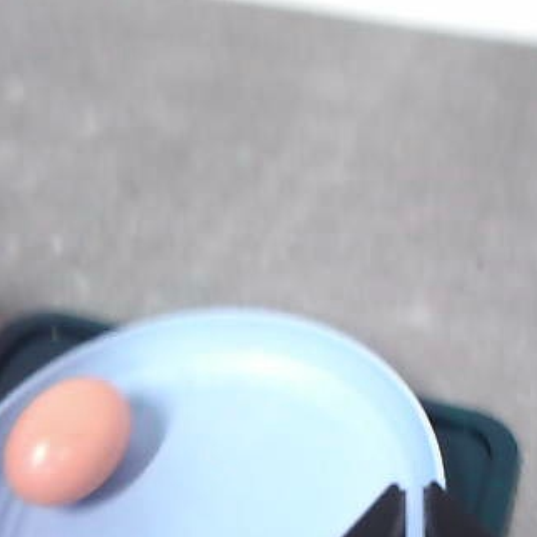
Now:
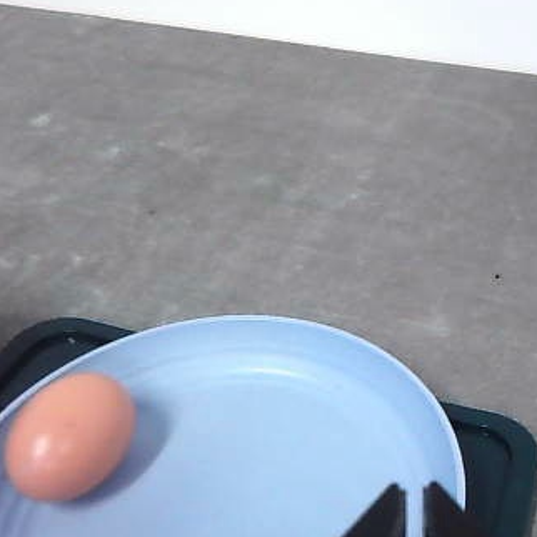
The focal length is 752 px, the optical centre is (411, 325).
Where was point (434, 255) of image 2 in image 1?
[417, 240]
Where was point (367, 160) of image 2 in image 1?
[350, 136]
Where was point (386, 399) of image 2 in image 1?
[369, 398]
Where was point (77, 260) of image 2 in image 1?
[58, 246]
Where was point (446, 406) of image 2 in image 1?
[426, 404]
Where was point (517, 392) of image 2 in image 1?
[498, 386]
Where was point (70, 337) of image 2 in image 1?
[55, 331]
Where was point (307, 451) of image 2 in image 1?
[292, 450]
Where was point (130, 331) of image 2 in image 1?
[115, 323]
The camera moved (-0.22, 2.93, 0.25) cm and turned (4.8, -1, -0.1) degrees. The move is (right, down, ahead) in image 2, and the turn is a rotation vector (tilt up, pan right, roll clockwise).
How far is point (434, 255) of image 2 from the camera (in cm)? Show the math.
In image 1: (417, 240)
Lens distortion: small
With the camera's turn undone = (417, 240) rotated by (-4.8, 1, 0.1) degrees = (430, 303)
Disparity in y = 303 - 255 = 48 px
Pixels from centre = 303 - 325 = -22 px
Depth = (focal length × move down - pixels from centre × move ahead) / disparity = (752 × 2.93 - (-22) × 0.25) / 48 = (2203.36 - (-5.5)) / 48 = 2208.86 / 48 = 46.0 cm
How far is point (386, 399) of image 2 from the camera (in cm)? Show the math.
In image 1: (369, 398)
Lens distortion: small
With the camera's turn undone = (369, 398) rotated by (-4.8, 1, 0.1) degrees = (382, 462)
Disparity in y = 462 - 399 = 63 px
Pixels from centre = 462 - 325 = 137 px
Depth = (focal length × move down - pixels from centre × move ahead) / disparity = (752 × 2.93 - 137 × 0.25) / 63 = (2203.36 - 34.25) / 63 = 2169.11 / 63 = 34.4 cm
